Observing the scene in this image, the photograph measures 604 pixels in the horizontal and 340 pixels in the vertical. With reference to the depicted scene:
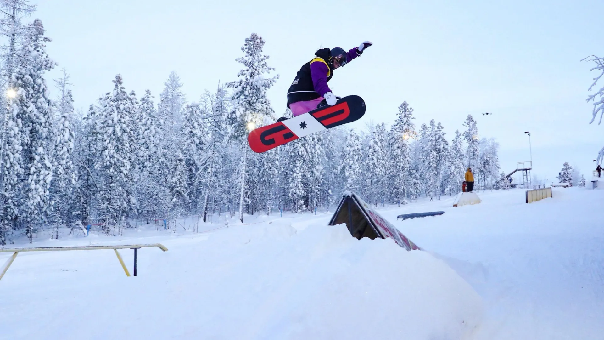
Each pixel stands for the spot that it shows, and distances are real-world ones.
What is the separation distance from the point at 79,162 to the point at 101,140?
10.3ft

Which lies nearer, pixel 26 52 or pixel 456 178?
pixel 26 52

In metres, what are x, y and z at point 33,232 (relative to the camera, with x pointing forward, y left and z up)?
(22.03, 19.08, -4.43)

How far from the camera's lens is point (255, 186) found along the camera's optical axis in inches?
1221

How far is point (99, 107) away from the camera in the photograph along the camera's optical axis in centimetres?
2802

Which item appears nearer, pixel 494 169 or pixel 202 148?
pixel 202 148

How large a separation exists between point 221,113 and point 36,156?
39.5 feet

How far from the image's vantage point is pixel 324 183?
1426 inches

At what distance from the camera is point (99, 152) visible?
2370 centimetres

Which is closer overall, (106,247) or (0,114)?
(106,247)

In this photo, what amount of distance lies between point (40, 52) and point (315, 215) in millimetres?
21456

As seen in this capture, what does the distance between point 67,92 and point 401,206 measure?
103ft

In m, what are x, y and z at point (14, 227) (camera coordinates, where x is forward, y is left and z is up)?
(22.89, 21.17, -4.26)

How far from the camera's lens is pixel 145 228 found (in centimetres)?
2747

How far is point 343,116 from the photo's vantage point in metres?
4.23

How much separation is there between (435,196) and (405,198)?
1730cm

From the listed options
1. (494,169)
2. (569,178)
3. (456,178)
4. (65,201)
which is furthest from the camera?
(569,178)

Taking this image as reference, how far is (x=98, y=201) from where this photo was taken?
2453 cm

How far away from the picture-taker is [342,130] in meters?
39.3

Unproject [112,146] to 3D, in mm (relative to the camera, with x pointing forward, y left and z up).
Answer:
(23188, 14180, 1751)

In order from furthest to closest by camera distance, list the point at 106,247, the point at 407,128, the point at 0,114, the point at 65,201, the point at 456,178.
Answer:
the point at 456,178
the point at 407,128
the point at 65,201
the point at 0,114
the point at 106,247

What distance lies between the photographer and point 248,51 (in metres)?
18.5

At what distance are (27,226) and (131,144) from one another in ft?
28.1
